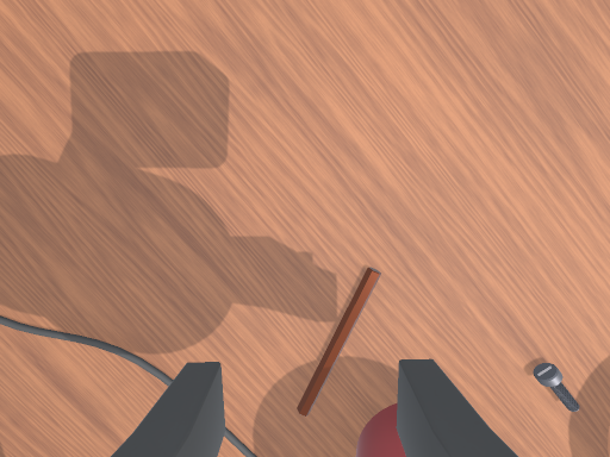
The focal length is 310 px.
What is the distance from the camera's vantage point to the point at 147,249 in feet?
0.45

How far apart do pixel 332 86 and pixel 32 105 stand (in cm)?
12.3

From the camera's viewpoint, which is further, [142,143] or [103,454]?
[103,454]

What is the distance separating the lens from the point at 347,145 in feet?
0.41

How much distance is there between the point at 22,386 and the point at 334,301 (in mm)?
156

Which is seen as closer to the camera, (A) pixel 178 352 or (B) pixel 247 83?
(B) pixel 247 83

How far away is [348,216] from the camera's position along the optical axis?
13.1 centimetres

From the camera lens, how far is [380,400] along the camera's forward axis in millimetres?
144

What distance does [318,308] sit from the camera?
0.453 feet

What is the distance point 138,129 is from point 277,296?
91mm

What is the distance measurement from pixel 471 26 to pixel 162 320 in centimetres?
17.4

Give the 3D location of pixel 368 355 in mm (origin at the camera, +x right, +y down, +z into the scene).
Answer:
(29, 57, 141)

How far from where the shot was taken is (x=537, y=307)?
13.4 centimetres

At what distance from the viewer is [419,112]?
4.84 inches

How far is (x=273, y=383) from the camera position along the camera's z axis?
0.14 metres

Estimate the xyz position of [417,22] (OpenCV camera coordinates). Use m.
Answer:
(0.042, -0.077, 0.118)

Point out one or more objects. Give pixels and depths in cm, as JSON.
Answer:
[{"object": "bolt", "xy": [553, 380], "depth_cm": 12.9}]
